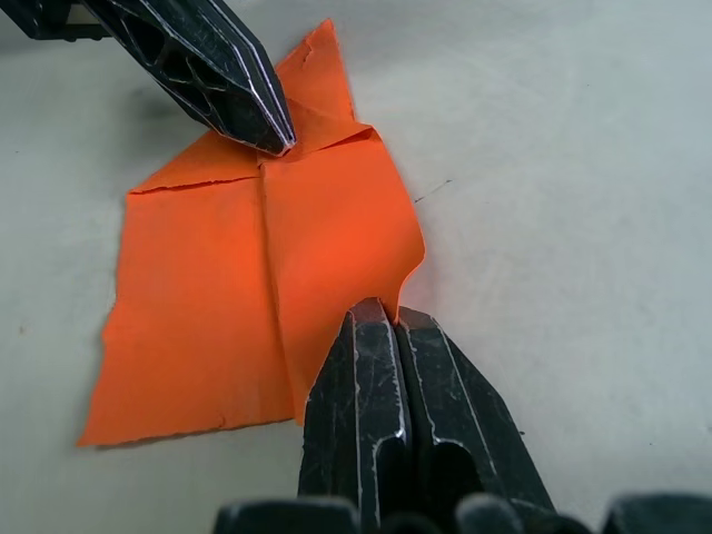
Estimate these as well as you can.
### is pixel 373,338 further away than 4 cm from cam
Yes

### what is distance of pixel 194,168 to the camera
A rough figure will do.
15 cm

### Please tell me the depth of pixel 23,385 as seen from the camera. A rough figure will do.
11 cm

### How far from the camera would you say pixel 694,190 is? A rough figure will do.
12 cm

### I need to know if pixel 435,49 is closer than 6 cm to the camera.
No

